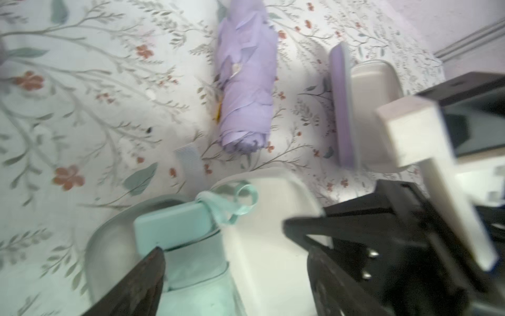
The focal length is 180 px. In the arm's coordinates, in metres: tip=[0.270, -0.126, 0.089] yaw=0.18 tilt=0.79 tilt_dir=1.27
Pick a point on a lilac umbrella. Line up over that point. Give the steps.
Lilac umbrella: pixel (248, 38)
Spot straight below the gripper: (204, 230)
Gap right in the picture ≈ 0.025 m
Gap up in the picture ≈ 0.170 m
Picture right, in the arm's axes = (cos(yaw), sin(yaw)) = (cos(0.18), sin(0.18)) = (0.984, 0.179)
Picture up, in the arm's axes = (-sin(yaw), cos(yaw)) = (-0.179, 0.984)
Move = gap right · picture right + gap up · picture up = 0.025 · (0.984, 0.179) + 0.170 · (-0.179, 0.984) = (-0.006, 0.172) m
New position = tip + move = (0.270, -0.126) + (-0.006, 0.172) = (0.264, 0.046) m
Distance to move = √((-0.006)² + 0.172²) = 0.172 m
Lined up to begin with (within 0.02 m)? 0.172 ≥ 0.02, so no
